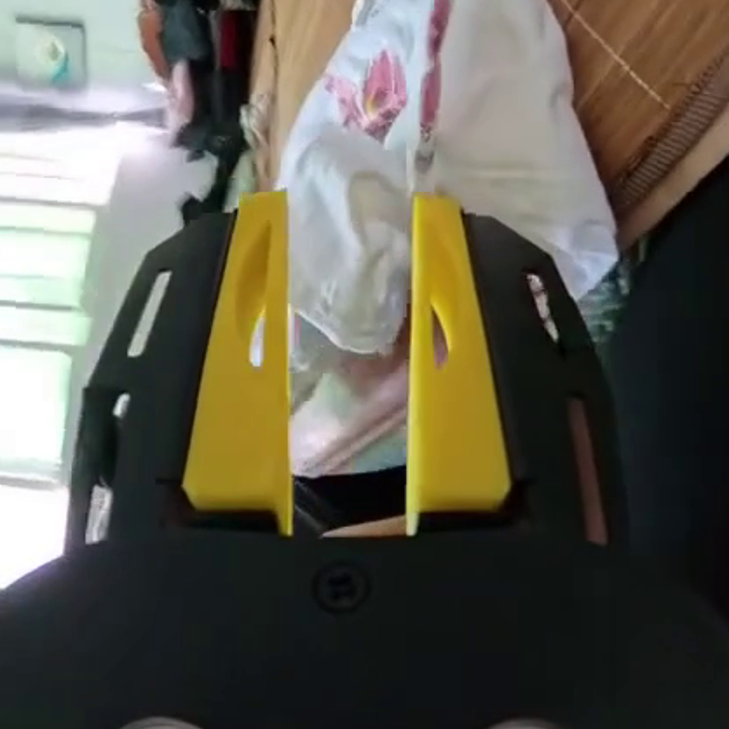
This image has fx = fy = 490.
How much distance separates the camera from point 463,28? Close to 176 millimeters.
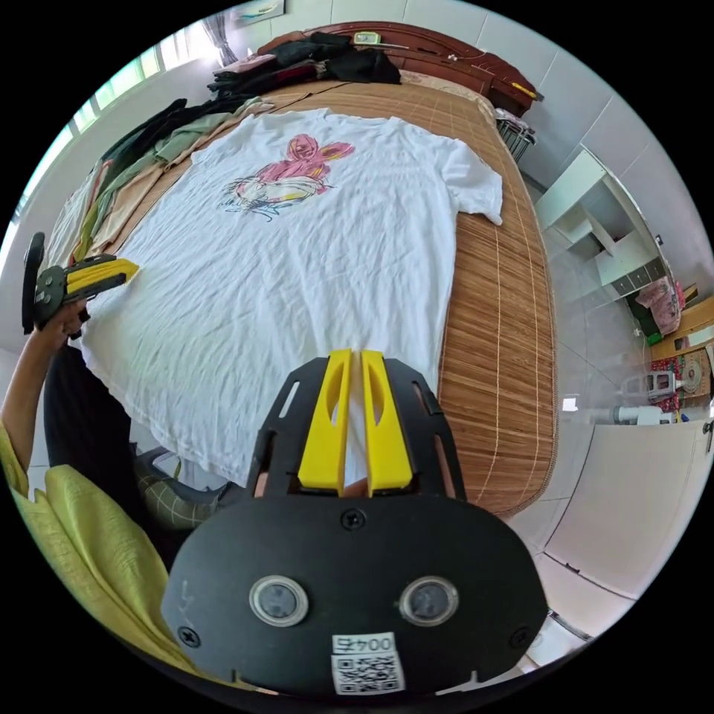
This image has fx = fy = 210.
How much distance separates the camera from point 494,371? Close to 203 millimeters.
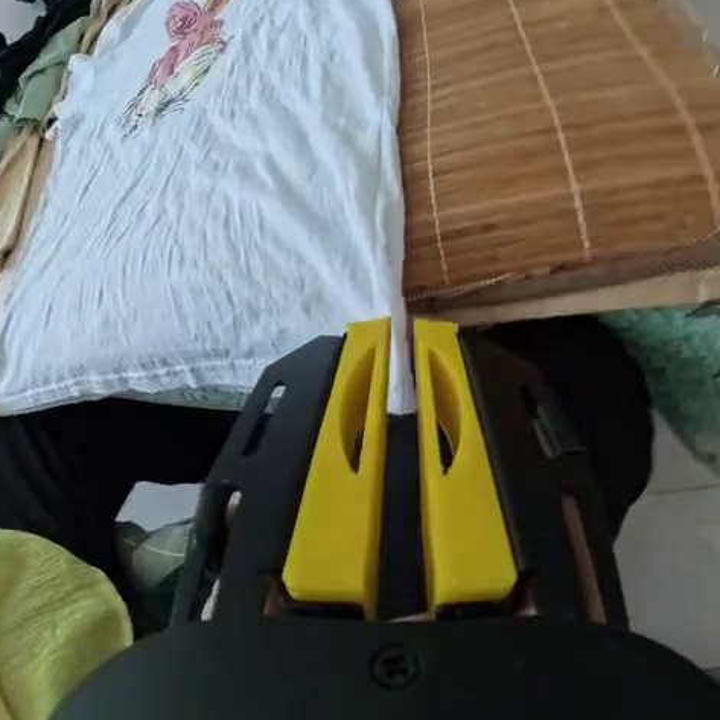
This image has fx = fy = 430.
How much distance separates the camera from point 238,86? Close to 354 millimeters.
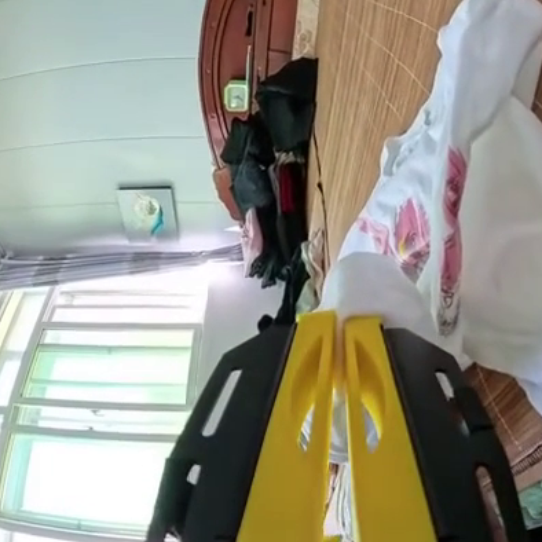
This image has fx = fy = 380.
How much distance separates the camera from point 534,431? Close to 160 millimeters.
